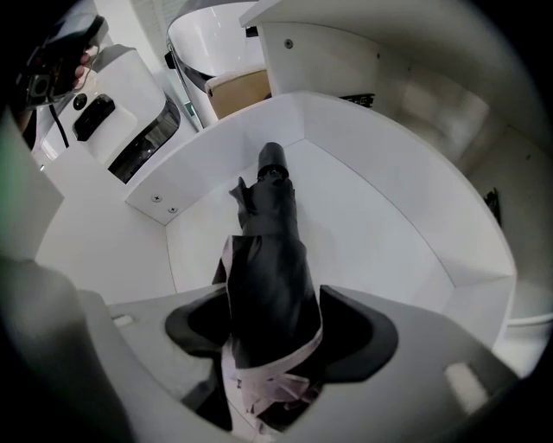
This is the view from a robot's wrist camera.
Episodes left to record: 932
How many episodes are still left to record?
932 episodes
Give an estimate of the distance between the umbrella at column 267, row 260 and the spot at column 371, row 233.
0.121 m
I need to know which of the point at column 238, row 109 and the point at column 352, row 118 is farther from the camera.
the point at column 238, row 109
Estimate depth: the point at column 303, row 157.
0.180 m
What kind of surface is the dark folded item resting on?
A smooth white tray-like surface
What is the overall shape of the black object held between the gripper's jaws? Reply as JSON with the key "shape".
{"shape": "long and narrow"}
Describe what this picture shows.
A gripper with dark fingertips is around a folded black umbrella over a white compartment with raised sides.
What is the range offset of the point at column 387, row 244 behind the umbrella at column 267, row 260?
0.035 m
